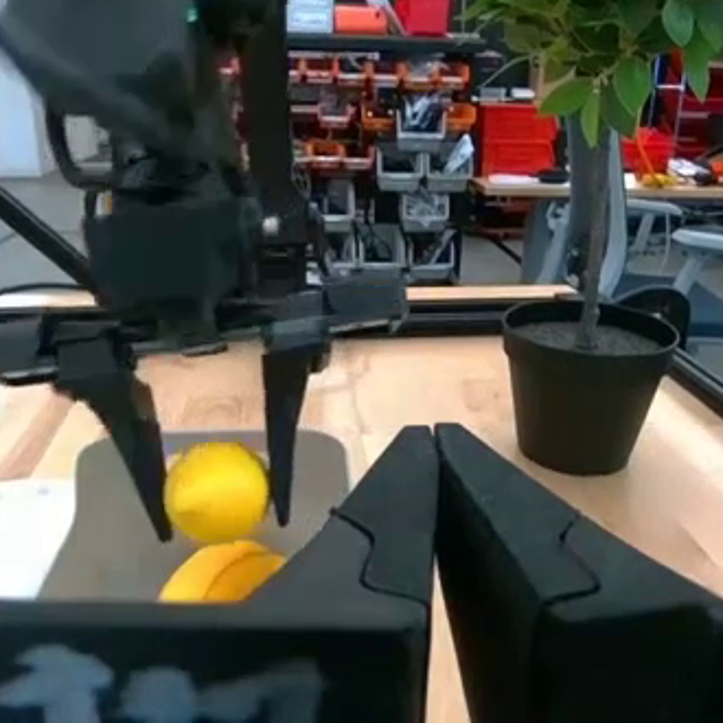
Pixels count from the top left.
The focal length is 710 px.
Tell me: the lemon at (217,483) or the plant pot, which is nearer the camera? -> lemon
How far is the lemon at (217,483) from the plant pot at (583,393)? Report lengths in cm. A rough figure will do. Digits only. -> 27
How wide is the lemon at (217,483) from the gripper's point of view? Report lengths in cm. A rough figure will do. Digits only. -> 4
